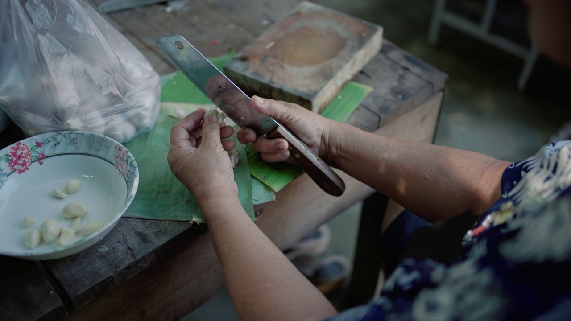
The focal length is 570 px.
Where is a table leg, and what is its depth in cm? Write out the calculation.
Location: (366, 252)
Endpoints: (357, 304), (377, 192)
Span in pixels = sqrt((377 - 357)^2 + (304 - 192)^2) = 114 px
True span: about 22.5 cm
Depth = focal length * true span / span in pixels = 570 * 22.5 / 114 = 112.5 cm
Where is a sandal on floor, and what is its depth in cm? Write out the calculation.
Location: (311, 244)
Endpoints: (287, 257), (330, 232)
Span in pixels = sqrt((330 - 287)^2 + (257 - 232)^2) = 50 px
True span: about 11.6 cm
Depth = focal length * true span / span in pixels = 570 * 11.6 / 50 = 132.2 cm
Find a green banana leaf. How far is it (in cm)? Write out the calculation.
Location: (163, 180)
Endpoints: (126, 146), (253, 218)
Span in pixels = sqrt((253 - 126)^2 + (218 - 146)^2) = 146 px
True span: about 19.5 cm
Depth = focal length * true span / span in pixels = 570 * 19.5 / 146 = 76.1 cm
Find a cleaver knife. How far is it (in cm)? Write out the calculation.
Location: (244, 109)
Endpoints: (155, 38), (343, 191)
Span in pixels = sqrt((343 - 155)^2 + (191 - 38)^2) = 242 px
True span: about 32.2 cm
Depth = focal length * true span / span in pixels = 570 * 32.2 / 242 = 75.8 cm
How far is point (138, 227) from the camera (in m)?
0.71
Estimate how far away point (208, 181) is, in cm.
70.7
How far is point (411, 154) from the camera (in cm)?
79.5
